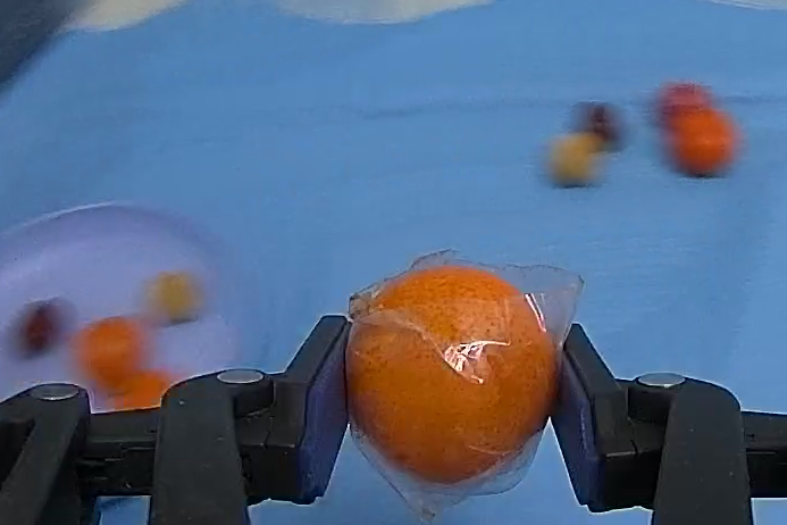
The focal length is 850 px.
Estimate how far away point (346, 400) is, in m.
0.125
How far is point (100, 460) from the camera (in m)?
0.086
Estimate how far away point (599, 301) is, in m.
0.398
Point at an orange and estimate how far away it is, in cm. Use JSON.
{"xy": [450, 356], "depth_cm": 12.0}
